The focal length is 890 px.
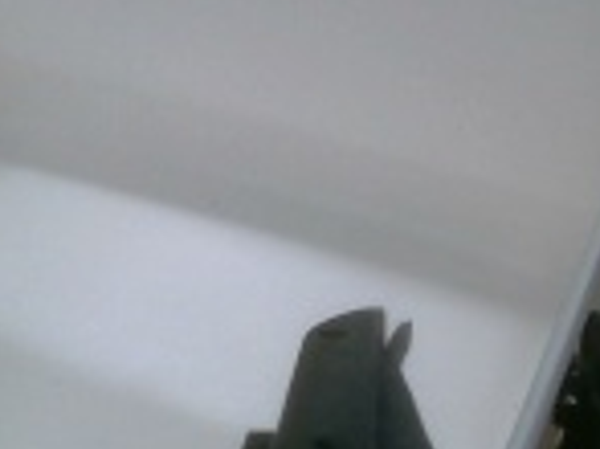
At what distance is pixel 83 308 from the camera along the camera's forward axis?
0.280m

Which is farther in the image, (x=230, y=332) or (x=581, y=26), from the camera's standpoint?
(x=230, y=332)

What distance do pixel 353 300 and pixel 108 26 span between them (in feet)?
0.365

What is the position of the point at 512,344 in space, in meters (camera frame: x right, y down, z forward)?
(0.061, 0.035, 0.248)

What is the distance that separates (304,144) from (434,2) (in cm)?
6.2

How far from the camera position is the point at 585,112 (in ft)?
0.747

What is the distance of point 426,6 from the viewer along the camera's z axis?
9.29 inches

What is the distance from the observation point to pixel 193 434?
248mm

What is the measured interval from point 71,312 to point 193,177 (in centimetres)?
5.7

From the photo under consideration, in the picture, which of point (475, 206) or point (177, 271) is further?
point (177, 271)

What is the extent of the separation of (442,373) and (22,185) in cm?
15.9

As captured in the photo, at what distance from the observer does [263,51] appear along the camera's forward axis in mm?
266

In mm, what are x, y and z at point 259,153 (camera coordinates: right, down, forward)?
(-12, -21, 282)

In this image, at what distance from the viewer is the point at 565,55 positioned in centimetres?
22.3

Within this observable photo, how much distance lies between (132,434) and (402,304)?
3.38 inches

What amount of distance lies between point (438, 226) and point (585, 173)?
48 millimetres

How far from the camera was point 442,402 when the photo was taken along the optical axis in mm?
241

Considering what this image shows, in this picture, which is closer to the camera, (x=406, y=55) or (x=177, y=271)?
(x=406, y=55)

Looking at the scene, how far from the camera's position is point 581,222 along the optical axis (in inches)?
9.45

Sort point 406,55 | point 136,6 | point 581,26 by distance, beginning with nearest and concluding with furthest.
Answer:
point 581,26, point 406,55, point 136,6

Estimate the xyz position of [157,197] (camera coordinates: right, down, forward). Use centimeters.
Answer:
(-4.6, -0.8, 30.1)

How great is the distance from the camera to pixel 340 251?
0.911 feet

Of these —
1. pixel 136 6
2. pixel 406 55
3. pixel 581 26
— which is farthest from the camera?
pixel 136 6
